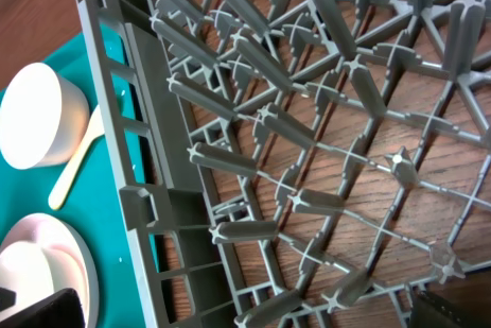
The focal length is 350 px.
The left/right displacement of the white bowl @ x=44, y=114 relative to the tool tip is 21.9 centimeters left.
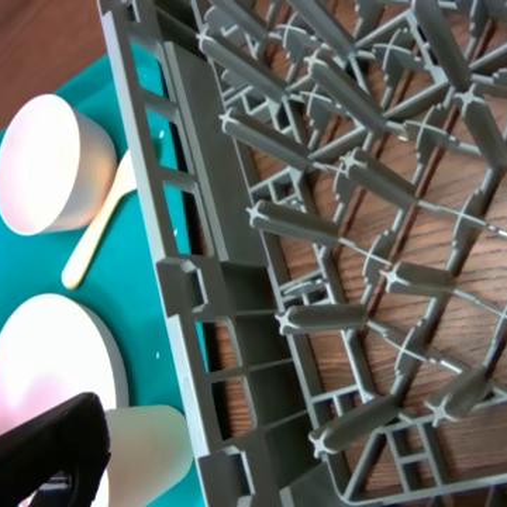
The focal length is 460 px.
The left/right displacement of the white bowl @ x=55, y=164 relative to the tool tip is 22.8 centimeters left.
